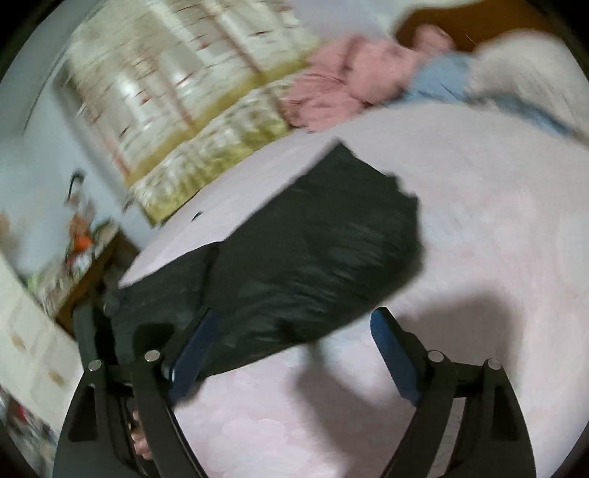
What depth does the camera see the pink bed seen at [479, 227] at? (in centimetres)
16 centimetres

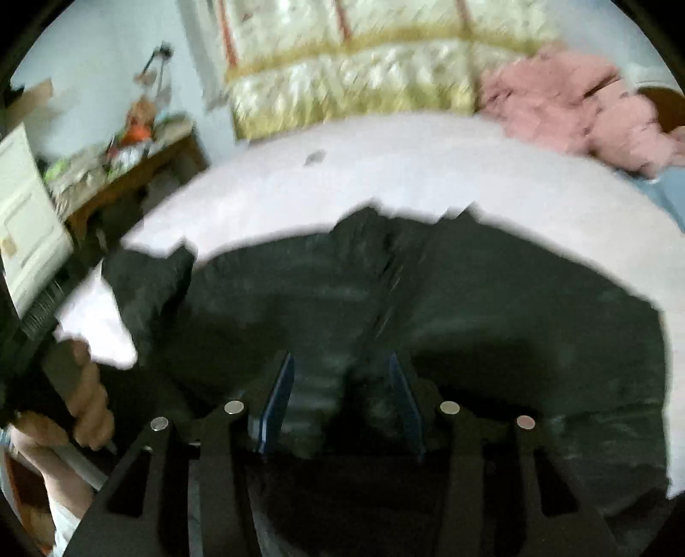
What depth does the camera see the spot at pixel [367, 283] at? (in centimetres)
25 centimetres

